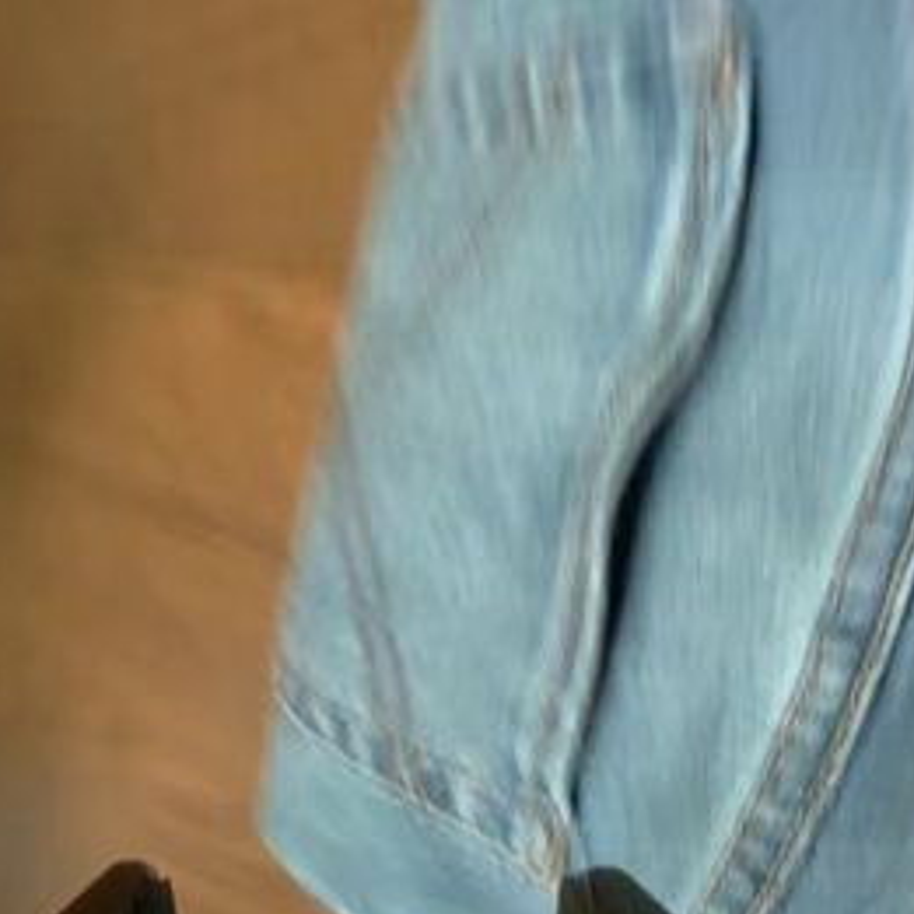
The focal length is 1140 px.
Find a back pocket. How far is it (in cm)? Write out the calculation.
Pixel: (562, 187)
Edges: (408, 793), (609, 13)
Size in pixels = sqrt((609 - 408)^2 + (793 - 13)^2) = 805 px
Actual size: about 19.7 cm
Depth = focal length * actual size / size in pixels = 1140 * 19.7 / 805 = 27.9 cm
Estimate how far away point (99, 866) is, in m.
0.444
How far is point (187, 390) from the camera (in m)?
0.371
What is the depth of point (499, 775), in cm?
27.8
